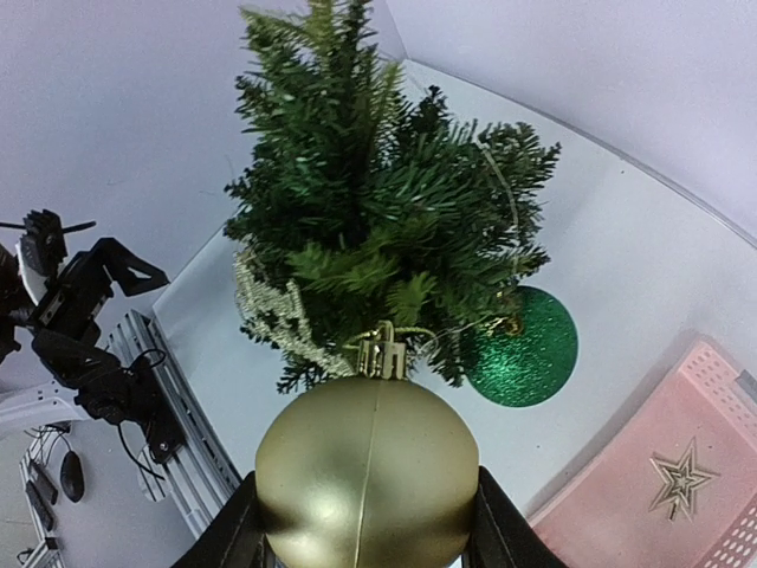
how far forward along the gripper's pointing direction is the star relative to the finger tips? ~12.5 cm
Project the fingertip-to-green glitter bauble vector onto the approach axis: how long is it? ~10.8 cm
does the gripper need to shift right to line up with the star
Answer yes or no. yes
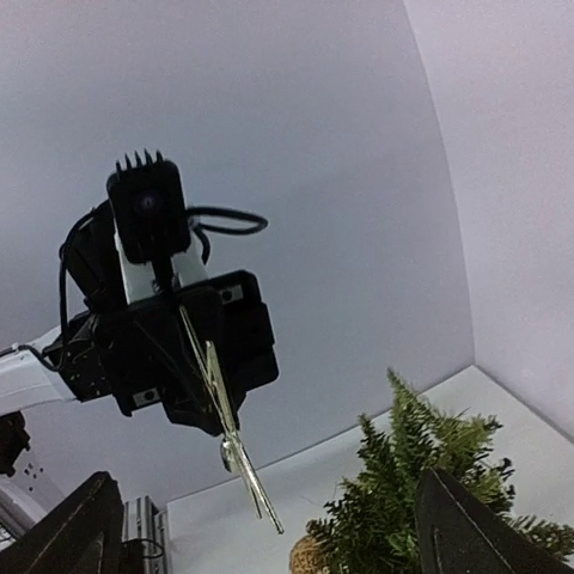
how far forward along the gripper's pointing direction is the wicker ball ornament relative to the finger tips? ~12.2 cm
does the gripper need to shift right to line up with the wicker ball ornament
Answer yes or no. yes
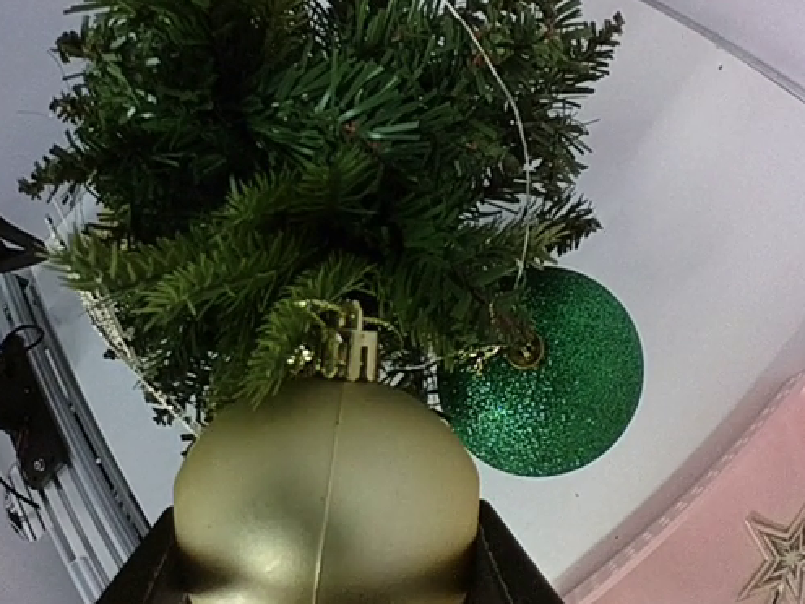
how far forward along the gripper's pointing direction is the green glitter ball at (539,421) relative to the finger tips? ~5.8 cm
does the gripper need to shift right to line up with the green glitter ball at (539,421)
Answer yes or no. yes
